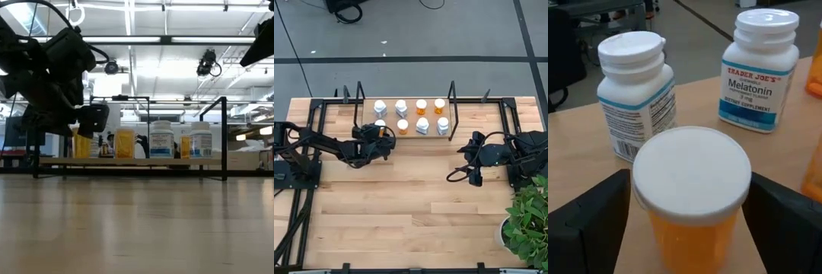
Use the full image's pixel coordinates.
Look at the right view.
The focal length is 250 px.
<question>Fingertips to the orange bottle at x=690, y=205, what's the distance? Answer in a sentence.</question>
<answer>From the end effector fingertips to the orange bottle at x=690, y=205 it is 2.7 cm.</answer>
